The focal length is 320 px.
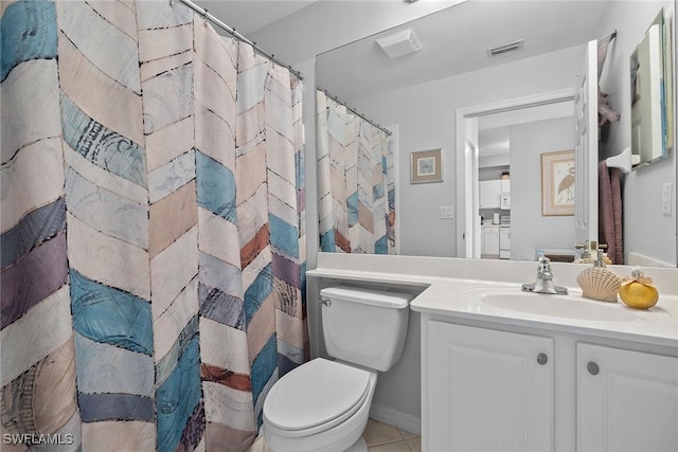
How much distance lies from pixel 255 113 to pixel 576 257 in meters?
1.54

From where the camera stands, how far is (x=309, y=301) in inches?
75.3

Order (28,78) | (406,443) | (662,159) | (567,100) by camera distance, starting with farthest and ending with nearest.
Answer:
(406,443) > (567,100) > (662,159) > (28,78)

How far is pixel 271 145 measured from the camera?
1632mm

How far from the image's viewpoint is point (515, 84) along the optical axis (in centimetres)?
139

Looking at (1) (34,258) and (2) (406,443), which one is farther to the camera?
(2) (406,443)

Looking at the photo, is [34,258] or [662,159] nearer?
[34,258]

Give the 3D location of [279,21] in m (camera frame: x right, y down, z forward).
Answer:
(-0.38, -1.31, 2.05)

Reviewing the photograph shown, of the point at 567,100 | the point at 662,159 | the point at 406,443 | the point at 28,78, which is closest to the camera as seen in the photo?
the point at 28,78

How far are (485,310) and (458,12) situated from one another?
1.38 meters

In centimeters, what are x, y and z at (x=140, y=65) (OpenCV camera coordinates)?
(-70, -57, 112)

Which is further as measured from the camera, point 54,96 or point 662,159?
point 662,159

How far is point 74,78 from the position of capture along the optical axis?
99 cm

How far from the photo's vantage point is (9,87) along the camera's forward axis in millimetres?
893

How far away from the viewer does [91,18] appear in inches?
40.3

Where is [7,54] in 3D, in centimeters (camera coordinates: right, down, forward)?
(-92, -48, 89)

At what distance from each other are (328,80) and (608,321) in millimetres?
1692

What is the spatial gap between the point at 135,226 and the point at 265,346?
0.84 m

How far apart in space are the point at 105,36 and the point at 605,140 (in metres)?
1.85

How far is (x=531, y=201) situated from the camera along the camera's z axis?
4.47 ft

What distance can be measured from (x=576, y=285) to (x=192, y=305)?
1.53m

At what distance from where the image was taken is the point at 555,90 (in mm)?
1331

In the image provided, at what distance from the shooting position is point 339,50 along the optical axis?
1.81 metres
